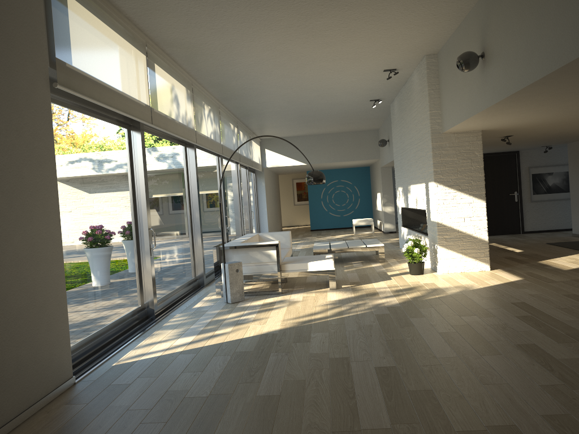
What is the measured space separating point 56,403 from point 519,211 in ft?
36.4

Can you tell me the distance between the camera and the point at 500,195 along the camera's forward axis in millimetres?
11818

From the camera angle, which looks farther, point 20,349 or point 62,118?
point 62,118

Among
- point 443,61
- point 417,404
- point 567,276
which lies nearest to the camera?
point 417,404

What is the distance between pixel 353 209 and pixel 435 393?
15366mm

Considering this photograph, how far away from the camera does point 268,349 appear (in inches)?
157

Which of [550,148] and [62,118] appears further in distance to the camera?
[550,148]

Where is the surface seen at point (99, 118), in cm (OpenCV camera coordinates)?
(-178, -86, 469)

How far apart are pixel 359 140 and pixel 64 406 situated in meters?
12.5

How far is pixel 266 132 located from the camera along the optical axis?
1353 cm

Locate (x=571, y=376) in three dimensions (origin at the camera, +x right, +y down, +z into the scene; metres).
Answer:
(1.68, 0.99, 2.99)

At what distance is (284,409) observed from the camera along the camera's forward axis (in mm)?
2809

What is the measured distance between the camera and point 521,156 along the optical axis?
11.7 meters

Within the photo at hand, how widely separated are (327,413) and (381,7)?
3.99 meters

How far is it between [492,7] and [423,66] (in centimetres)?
245

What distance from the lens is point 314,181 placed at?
22.5 ft

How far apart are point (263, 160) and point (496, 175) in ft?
21.2

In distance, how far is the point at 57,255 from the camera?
3.40m

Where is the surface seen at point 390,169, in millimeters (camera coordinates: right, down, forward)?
(2962, -1190, 14633)

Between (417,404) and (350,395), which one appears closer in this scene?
(417,404)

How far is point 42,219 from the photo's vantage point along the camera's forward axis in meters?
3.24

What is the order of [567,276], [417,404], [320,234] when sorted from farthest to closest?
[320,234]
[567,276]
[417,404]

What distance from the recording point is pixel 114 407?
303 cm
